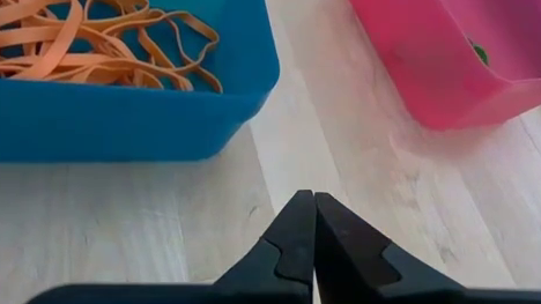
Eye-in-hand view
Input: Compared with pixel <476, 26>, is pixel <79, 67> closer to the camera?
Output: Yes.
Input: If you stretched a string from pixel <139, 276> straight to pixel <286, 38>, how long would it be (cm)? Answer in a sentence.
Output: The distance separating pixel <139, 276> and pixel <286, 38> is roughly 18cm.
Input: How far away does pixel <286, 38> sit from the point where this was shot (cm)? Answer in a sentence.
Output: Pixel <286, 38> appears at a camera distance of 26cm.
